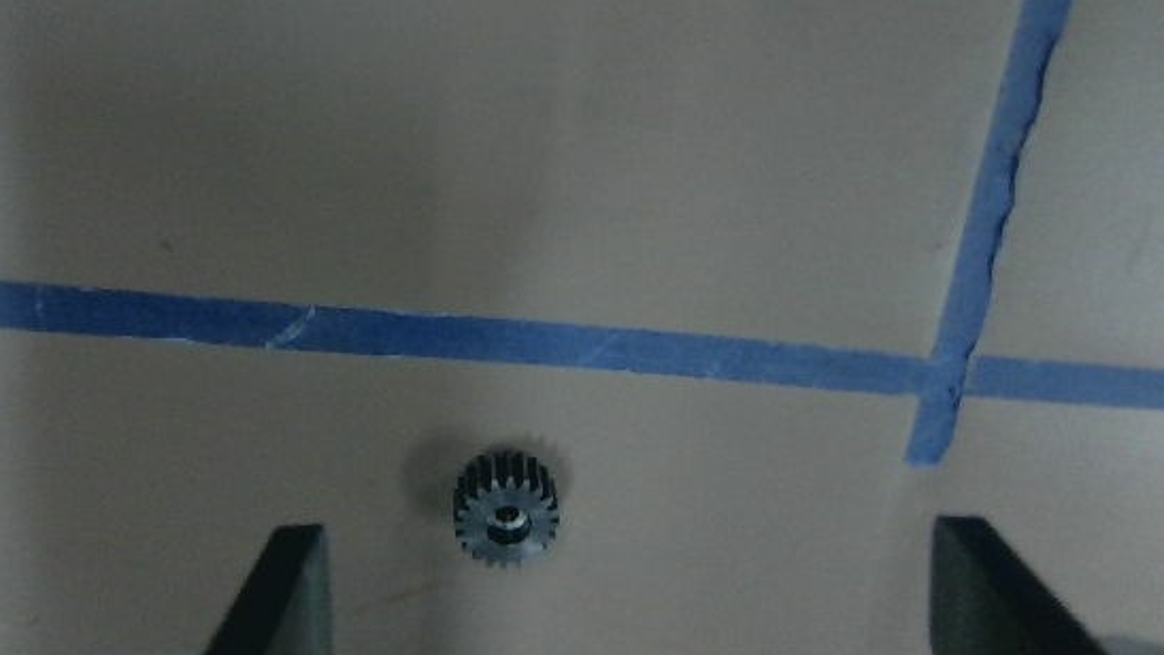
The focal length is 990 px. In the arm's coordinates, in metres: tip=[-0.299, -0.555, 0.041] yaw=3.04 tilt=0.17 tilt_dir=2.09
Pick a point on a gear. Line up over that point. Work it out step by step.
Gear: pixel (503, 507)
Where the gripper would land: (583, 405)
Offset right in the image ≈ -0.017 m
Offset up in the image ≈ -0.018 m
Image right, in the arm's axes = (cos(yaw), sin(yaw)) = (cos(3.04), sin(3.04)) = (-0.995, 0.101)
Image up, in the arm's axes = (-sin(yaw), cos(yaw)) = (-0.101, -0.995)
Move = offset right × image right + offset up × image up = -0.017 × (-0.995, 0.101) + (-0.018) × (-0.101, -0.995) = (0.019, 0.016) m
New position = tip + move = (-0.299, -0.555) + (0.019, 0.016) = (-0.280, -0.539) m
Length of the move = √(0.019² + 0.016²) = 0.025 m
Lined up to begin with (within 0.02 m)? 0.025 ≥ 0.02, so no
